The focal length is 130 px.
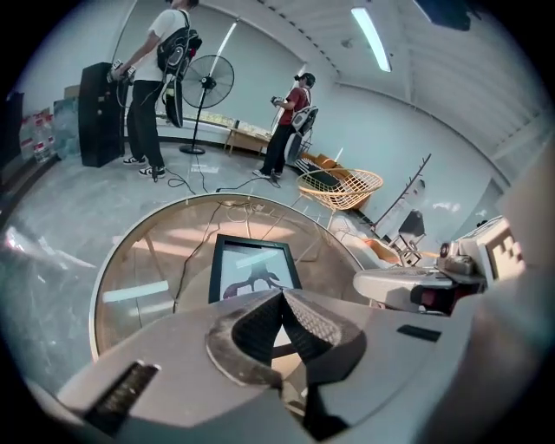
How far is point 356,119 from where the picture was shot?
2.312m

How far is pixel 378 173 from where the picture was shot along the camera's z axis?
2.297m

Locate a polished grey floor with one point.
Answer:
(61, 217)

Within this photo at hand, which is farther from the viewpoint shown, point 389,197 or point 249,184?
point 389,197

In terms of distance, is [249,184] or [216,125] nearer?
[249,184]

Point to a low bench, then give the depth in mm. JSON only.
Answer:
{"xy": [248, 134], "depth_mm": 2038}

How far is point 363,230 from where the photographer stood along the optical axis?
6.863ft

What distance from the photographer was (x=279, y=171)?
2080 millimetres

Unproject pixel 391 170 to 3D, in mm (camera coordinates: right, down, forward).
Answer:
(2290, -1069, 2102)

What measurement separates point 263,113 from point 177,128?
5.928ft

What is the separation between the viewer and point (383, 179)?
2245 mm

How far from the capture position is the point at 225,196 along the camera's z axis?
0.371 metres

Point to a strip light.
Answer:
(370,39)

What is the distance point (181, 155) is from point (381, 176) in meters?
3.586

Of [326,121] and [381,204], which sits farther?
[326,121]

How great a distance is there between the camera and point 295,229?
1.488 feet

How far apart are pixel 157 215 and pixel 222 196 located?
0.181 meters

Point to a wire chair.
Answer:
[339, 188]

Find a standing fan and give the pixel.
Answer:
(207, 83)

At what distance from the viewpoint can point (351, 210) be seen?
266.8 centimetres

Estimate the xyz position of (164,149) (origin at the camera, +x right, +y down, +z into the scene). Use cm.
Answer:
(-169.5, -108.1, 142.3)

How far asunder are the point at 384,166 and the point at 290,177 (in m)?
2.019

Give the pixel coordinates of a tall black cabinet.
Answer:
[98, 114]
